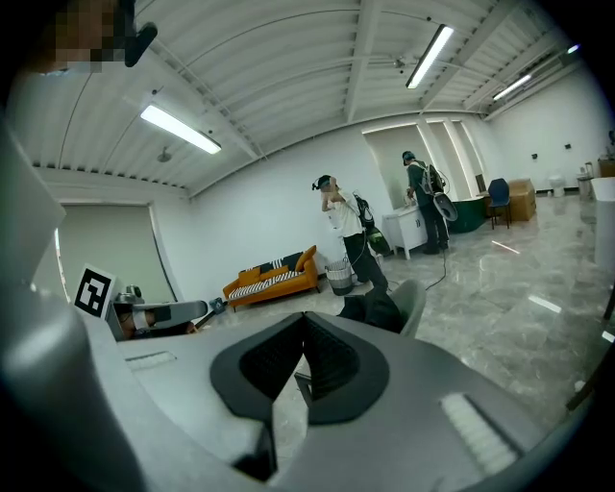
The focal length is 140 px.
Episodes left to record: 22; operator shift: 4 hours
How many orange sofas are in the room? There is one orange sofa.
What's the range from the camera to the spot at [311, 266] in meters? Number only. 2.41
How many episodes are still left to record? 22 episodes
Depth reading at the chair @ [415, 296] in meters? Number only. 0.36
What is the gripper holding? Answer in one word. Nothing
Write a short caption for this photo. Fisheye gripper view of a bright room
